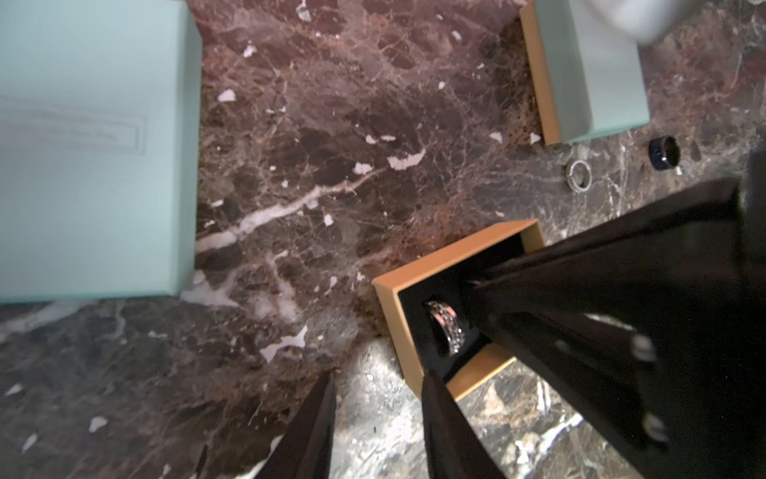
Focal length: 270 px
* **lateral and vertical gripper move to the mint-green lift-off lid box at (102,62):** 72 millimeters to the left and 93 millimeters up
